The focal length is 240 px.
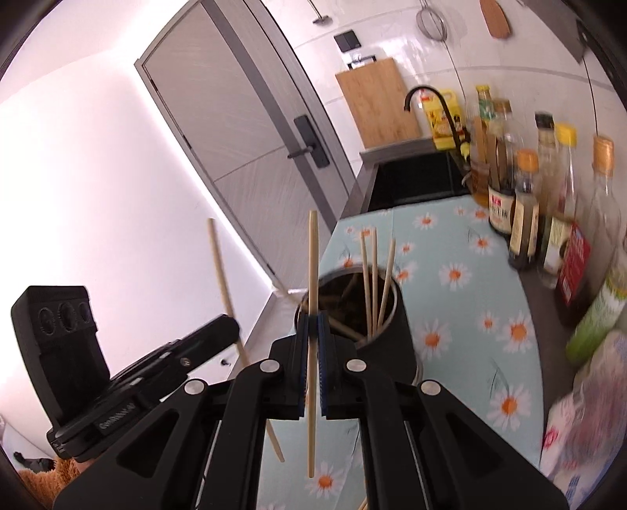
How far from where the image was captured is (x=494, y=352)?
23.7cm

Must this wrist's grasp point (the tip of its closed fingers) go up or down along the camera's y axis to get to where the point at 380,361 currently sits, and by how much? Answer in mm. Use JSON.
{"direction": "down", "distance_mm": 54}

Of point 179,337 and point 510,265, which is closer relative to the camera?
point 510,265

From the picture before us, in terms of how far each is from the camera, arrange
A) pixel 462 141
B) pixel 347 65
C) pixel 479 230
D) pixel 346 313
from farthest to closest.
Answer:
pixel 347 65
pixel 462 141
pixel 479 230
pixel 346 313

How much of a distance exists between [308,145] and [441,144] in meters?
0.609

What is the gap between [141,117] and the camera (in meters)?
1.025

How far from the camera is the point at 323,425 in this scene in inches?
10.89

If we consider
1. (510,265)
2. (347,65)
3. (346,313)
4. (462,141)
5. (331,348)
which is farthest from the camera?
(347,65)

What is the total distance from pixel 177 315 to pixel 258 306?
2.335 feet

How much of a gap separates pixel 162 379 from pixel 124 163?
1.458 meters

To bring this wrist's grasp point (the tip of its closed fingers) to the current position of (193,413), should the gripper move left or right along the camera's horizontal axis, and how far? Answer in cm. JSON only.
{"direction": "left", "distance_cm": 3.5}

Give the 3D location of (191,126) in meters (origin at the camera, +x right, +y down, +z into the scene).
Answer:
(-0.716, -0.804, 1.156)

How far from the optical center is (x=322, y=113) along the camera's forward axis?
3.057 ft

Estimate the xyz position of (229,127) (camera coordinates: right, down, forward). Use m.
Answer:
(-0.448, -0.727, 1.119)

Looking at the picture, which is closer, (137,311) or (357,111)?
(357,111)

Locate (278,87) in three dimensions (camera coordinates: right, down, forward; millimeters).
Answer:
(-148, -798, 896)

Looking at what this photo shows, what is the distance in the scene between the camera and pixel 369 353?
186 millimetres

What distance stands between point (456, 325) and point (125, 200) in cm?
148.2

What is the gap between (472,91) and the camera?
1.792 feet

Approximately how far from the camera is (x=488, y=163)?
0.366 meters

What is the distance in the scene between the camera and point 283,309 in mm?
1886

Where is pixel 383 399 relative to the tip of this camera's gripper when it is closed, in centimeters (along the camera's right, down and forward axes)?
(1.9, 0.3, -7.1)

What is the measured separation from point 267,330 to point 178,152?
144.3cm

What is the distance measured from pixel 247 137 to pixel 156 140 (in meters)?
0.639

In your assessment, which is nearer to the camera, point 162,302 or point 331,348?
point 331,348

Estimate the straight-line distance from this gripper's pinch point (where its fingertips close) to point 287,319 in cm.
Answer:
171.0

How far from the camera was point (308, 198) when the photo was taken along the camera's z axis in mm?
1295
